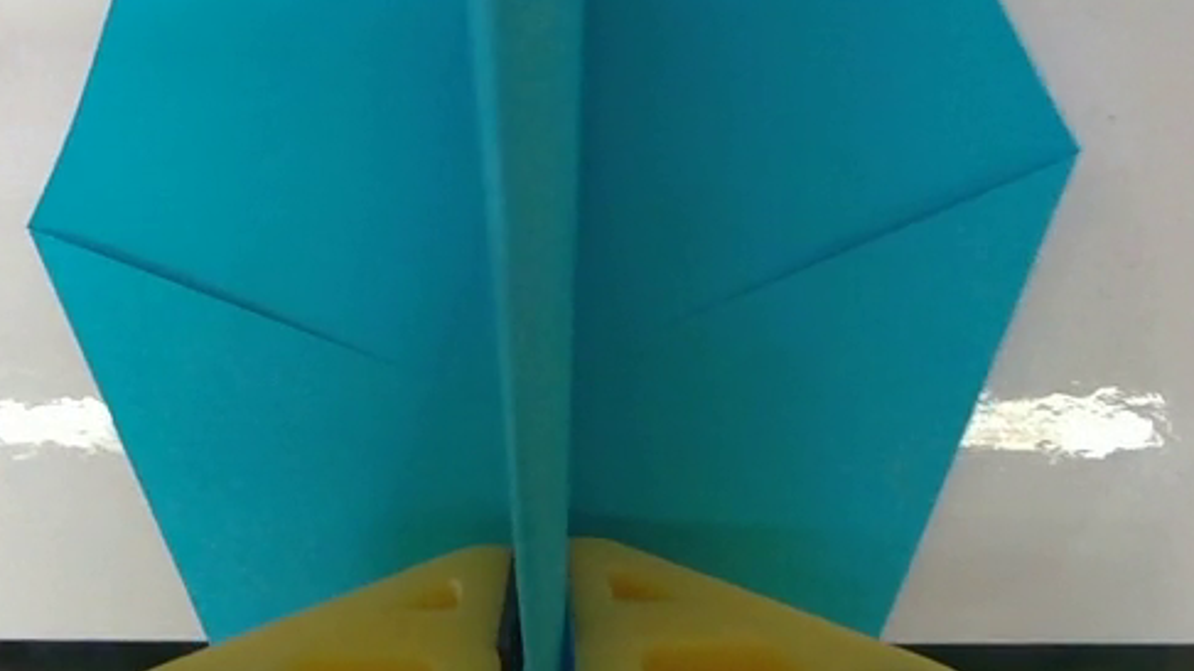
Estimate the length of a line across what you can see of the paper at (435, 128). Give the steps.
Real span ≈ 9.1 cm
Endpoints: (111, 16), (1003, 324)
Span in pixels = √((1003 − 111)² + (324 − 16)²) = 944 px
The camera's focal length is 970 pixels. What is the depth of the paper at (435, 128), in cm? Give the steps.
Distance = focal length × real span ÷ span in pixels = 970 × 9.1 ÷ 944 = 9.4 cm
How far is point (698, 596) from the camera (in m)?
0.077
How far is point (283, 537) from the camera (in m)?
0.095
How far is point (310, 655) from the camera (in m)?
0.071
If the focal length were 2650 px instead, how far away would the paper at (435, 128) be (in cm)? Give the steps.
Distance = focal length × real span ÷ span in pixels = 2650 × 9.1 ÷ 944 = 25.5 cm
